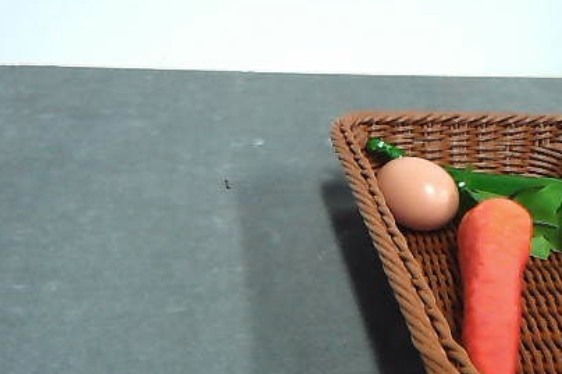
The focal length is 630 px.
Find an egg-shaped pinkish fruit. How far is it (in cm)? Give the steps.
Position in the image: (419, 189)
Edges: (403, 157), (437, 227)
Apparent span = √((437 − 403)² + (227 − 157)²) = 78 px
Actual span ≈ 5.0 cm
Depth = focal length × actual span / apparent span = 630 × 5.0 / 78 = 40.4 cm
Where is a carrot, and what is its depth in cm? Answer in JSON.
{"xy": [495, 228], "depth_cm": 33.5}
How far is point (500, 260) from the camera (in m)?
0.320
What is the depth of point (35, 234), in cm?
40.5
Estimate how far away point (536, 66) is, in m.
0.773
